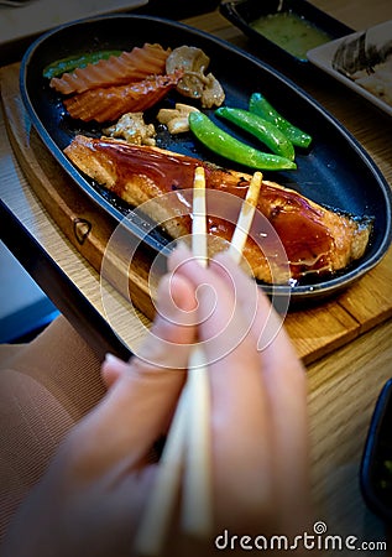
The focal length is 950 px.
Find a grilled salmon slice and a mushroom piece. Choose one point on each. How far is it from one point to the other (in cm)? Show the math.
Grilled salmon slice: pixel (277, 204), depth ~ 55.1 cm
Mushroom piece: pixel (196, 76), depth ~ 65.0 cm
Gap in the image plane ~ 10.6 cm
Depth gap = 65.0 - 55.1 = 9.9 cm
Distance = sqrt(gap in the image plane**2 + depth gap**2) = sqrt(10.6**2 + 9.9**2) = 14.5 cm
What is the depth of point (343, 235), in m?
0.54
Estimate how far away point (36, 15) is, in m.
0.69
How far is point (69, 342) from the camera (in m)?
0.57
